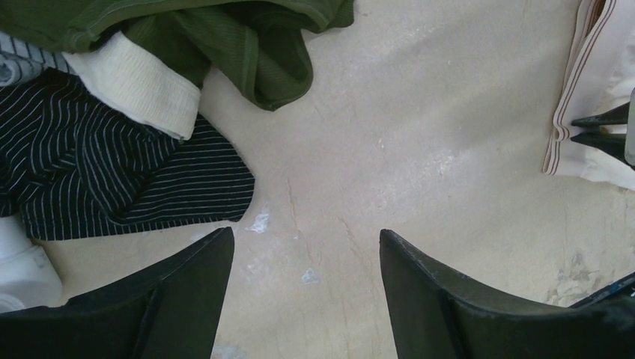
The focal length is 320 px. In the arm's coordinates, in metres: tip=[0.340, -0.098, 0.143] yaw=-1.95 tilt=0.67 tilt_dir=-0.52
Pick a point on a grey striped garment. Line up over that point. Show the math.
Grey striped garment: at (25, 60)
Going straight down, the gripper lands at: (295, 182)
Error right in the picture ≈ -0.167 m
Error up in the picture ≈ 0.087 m
Picture right, in the arm's axes = (cos(yaw), sin(yaw)) = (cos(-1.95), sin(-1.95)) = (-0.370, -0.929)
Picture up, in the arm's axes = (-sin(yaw), cos(yaw)) = (0.929, -0.370)
Move = error right × picture right + error up × picture up = -0.167 × (-0.370, -0.929) + 0.087 × (0.929, -0.370) = (0.143, 0.123) m
New position = tip + move = (0.340, -0.098) + (0.143, 0.123) = (0.483, 0.025) m
Length of the move = √(0.143² + 0.123²) = 0.189 m
Lined up to begin with (within 0.02 m)? 0.189 ≥ 0.02, so no
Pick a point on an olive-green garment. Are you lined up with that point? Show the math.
Olive-green garment: at (237, 35)
Going straight down, the gripper lands at: (295, 182)
Error right in the picture ≈ -0.037 m
Error up in the picture ≈ 0.101 m
Picture right, in the arm's axes = (cos(yaw), sin(yaw)) = (cos(-1.95), sin(-1.95)) = (-0.370, -0.929)
Picture up, in the arm's axes = (-sin(yaw), cos(yaw)) = (0.929, -0.370)
Move = error right × picture right + error up × picture up = -0.037 × (-0.370, -0.929) + 0.101 × (0.929, -0.370) = (0.108, -0.003) m
New position = tip + move = (0.340, -0.098) + (0.108, -0.003) = (0.448, -0.101) m
Length of the move = √(0.108² + (-0.003)²) = 0.108 m
Lined up (within 0.02 m)? 0.108 ≥ 0.02, so no
